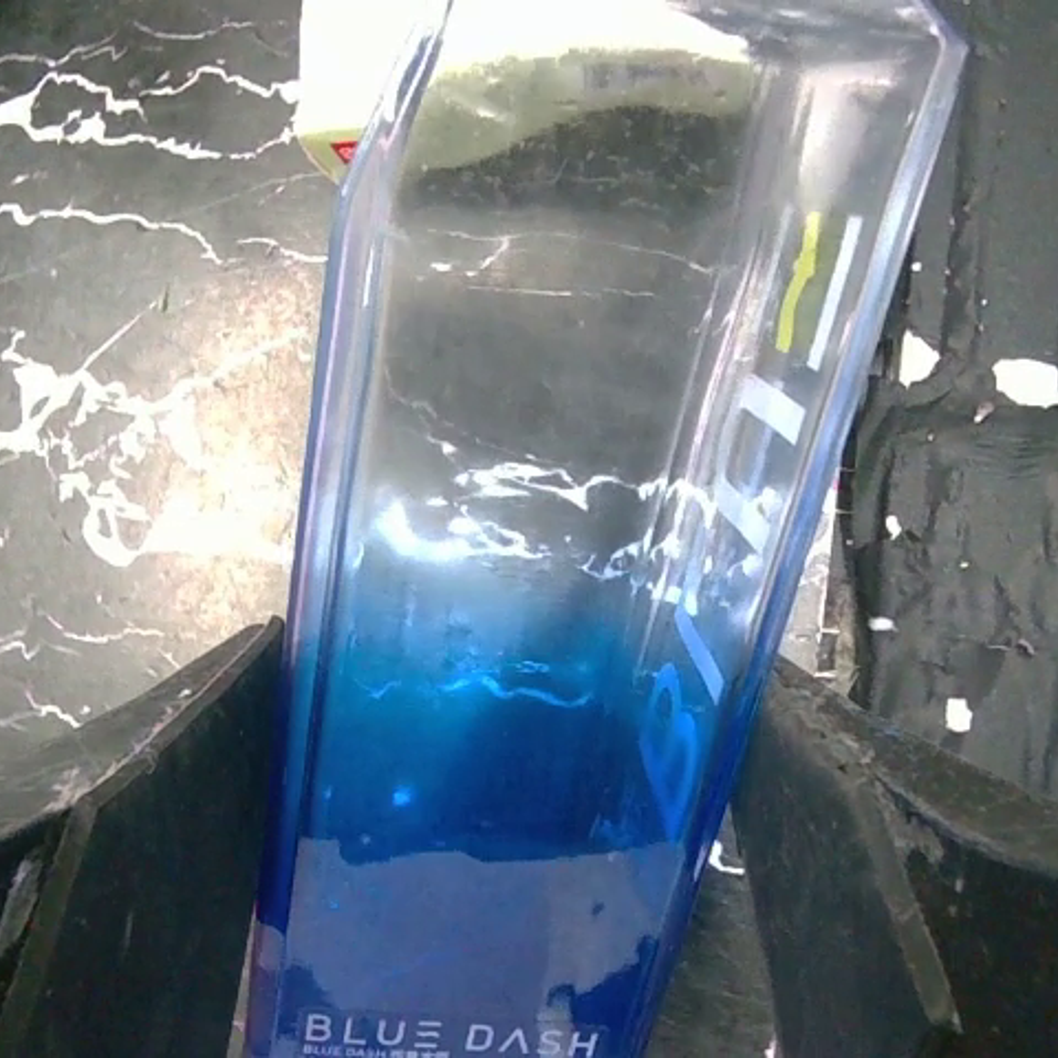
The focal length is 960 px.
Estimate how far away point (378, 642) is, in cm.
11.5
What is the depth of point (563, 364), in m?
0.108
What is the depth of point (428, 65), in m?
0.098
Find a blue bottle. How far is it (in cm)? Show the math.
Pixel: (640, 175)
Edges: (309, 441), (791, 591)
Size in the image = √((791 - 309)² + (591 - 441)²) = 505 px
True size ≈ 5.8 cm
Distance from the camera = focal length · true size / size in the image = 960 · 5.8 / 505 = 11.0 cm
